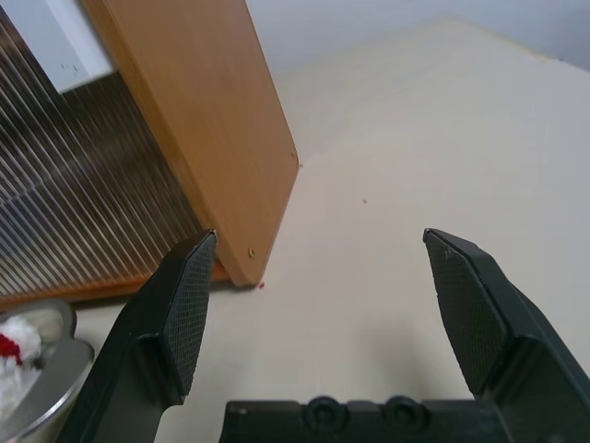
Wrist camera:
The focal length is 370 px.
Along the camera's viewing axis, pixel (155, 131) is seventeen centimetres out.
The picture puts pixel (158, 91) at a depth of sixteen centimetres.
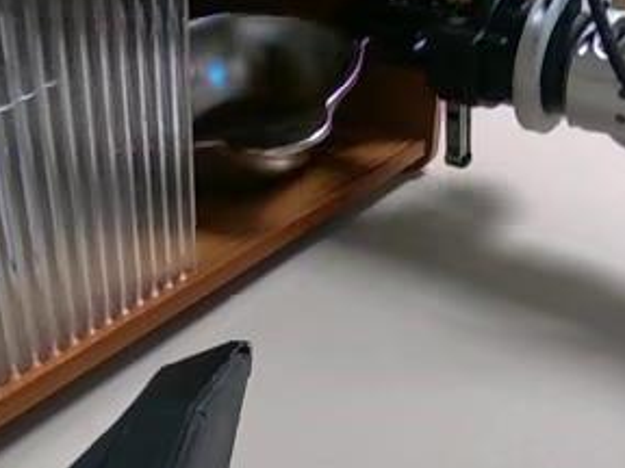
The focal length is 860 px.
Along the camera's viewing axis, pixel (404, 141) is forty-eight centimetres out.
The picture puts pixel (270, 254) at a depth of thirty-nine centimetres.
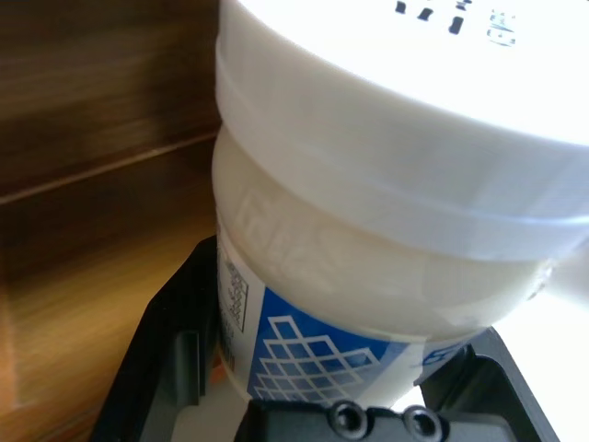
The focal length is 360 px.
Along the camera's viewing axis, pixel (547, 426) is six centimetres out.
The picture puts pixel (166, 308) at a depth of seven centimetres.
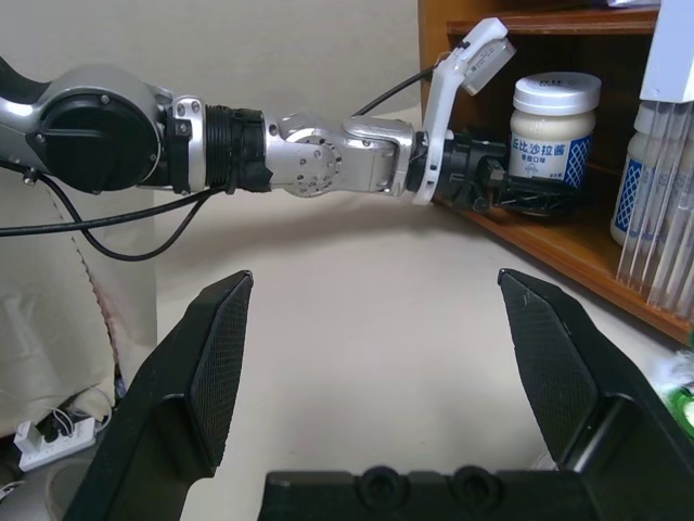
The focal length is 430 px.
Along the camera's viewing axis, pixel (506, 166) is thirty-two centimetres out.
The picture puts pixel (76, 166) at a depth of twenty-five centimetres.
